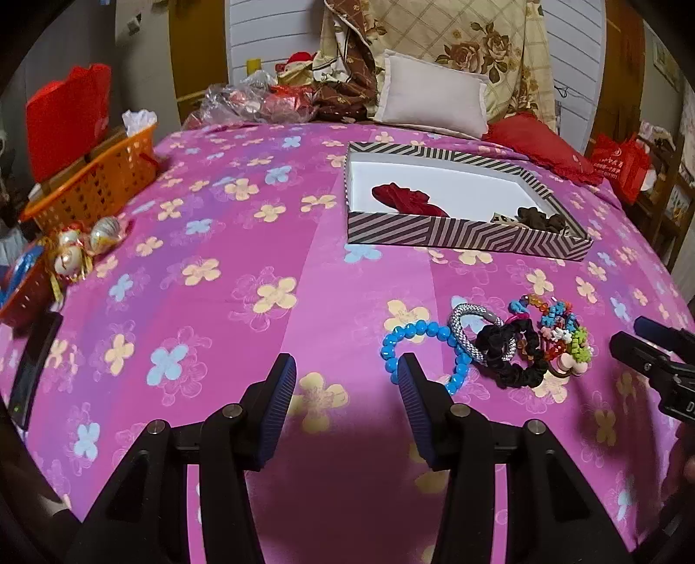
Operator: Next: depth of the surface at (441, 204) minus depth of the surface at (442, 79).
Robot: About -0.38 metres.
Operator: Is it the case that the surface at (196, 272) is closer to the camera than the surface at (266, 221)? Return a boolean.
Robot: True
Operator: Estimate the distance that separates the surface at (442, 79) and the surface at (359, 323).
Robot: Approximately 1.01 metres.
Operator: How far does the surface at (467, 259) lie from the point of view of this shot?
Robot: About 0.25 metres.
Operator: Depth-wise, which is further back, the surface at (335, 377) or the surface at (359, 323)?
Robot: The surface at (359, 323) sits farther back.
